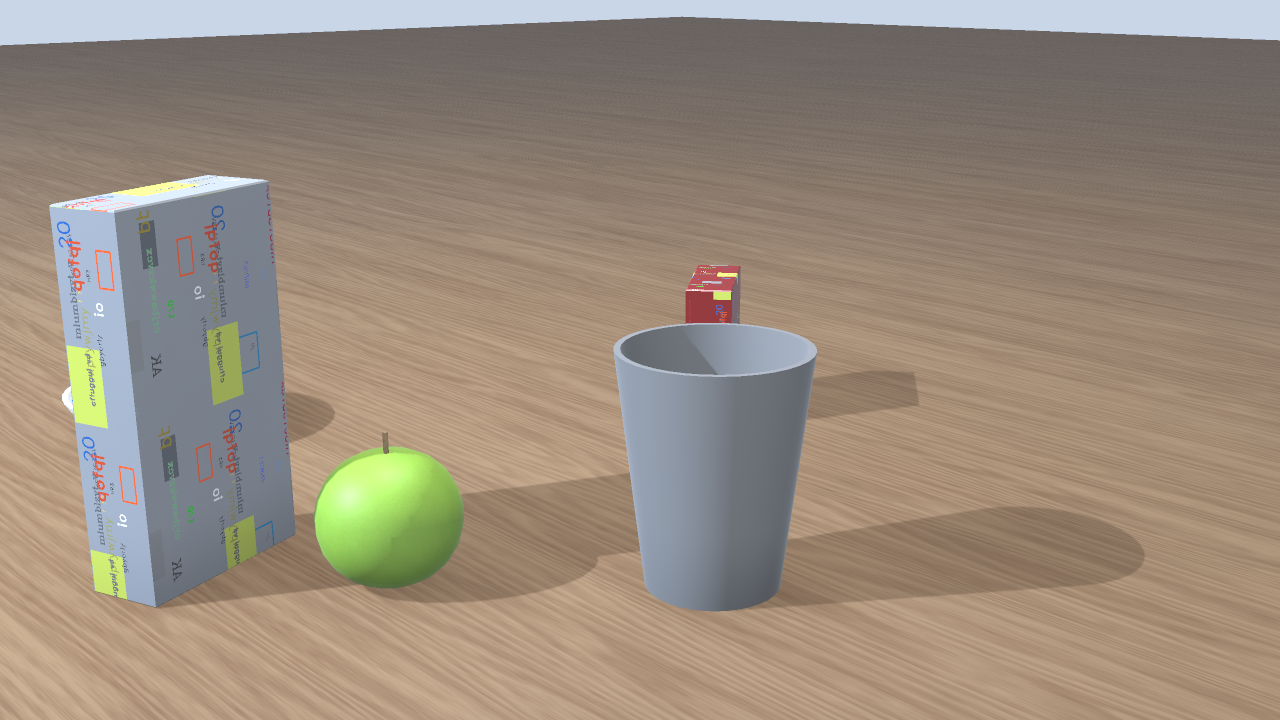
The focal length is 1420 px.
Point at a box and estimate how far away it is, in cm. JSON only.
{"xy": [175, 380], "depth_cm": 63.4}
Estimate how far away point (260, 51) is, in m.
4.467
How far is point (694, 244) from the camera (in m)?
1.447
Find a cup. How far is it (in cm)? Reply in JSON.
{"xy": [714, 456], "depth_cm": 60.7}
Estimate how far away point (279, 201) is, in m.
1.712
